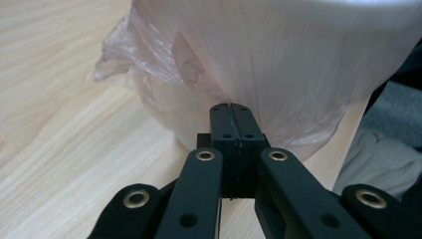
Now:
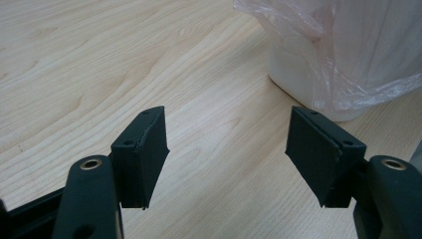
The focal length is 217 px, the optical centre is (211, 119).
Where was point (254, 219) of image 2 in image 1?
out of view
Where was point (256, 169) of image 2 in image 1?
out of view
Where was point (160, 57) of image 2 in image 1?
[55, 113]
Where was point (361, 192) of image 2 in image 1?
on the gripper
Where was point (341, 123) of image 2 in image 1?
hidden
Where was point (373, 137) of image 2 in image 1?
hidden
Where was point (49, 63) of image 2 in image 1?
out of view
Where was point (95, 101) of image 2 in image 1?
out of view
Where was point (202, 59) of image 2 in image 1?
[106, 113]
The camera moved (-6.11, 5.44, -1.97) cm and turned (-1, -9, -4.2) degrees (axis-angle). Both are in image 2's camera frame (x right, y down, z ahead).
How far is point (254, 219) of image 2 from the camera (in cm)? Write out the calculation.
In image 1: out of view, so can't triangulate
Depth ~ 15.0 cm
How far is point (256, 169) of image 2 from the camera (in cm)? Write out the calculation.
In image 1: out of view, so can't triangulate
Depth ~ 17.2 cm
